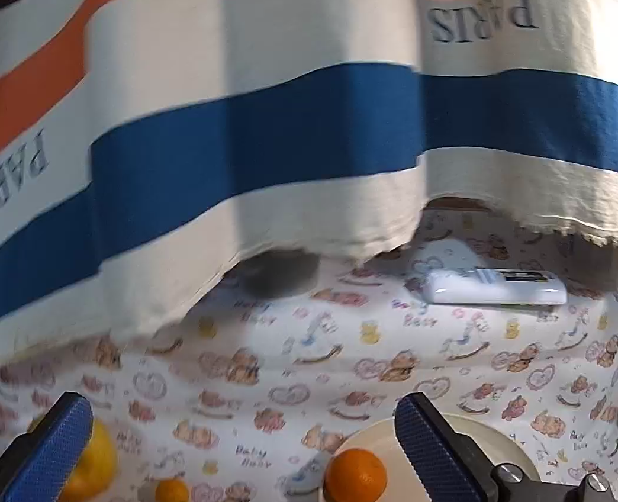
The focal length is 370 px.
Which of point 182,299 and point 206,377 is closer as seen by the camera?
point 182,299

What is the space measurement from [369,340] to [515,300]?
133 mm

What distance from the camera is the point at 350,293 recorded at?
0.310 metres

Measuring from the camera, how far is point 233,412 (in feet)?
1.021

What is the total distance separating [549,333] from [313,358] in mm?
225

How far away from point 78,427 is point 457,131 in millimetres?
337

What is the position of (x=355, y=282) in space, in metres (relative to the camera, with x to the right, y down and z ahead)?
(0.043, 0.029, 0.335)

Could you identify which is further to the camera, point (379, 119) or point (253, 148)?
point (253, 148)

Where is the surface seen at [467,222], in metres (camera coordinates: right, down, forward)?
(0.186, -0.037, 0.398)

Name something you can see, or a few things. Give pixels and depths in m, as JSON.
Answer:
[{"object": "printed cloth", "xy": [245, 363], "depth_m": 0.287}]

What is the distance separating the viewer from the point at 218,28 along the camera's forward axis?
0.642 ft

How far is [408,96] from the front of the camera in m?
0.203

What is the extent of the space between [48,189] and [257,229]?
16.6cm

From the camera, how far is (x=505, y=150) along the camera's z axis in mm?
258

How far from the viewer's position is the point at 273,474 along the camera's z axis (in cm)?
27.9

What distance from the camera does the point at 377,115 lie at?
192 mm

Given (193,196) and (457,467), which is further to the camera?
(193,196)

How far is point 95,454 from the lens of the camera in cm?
22.1
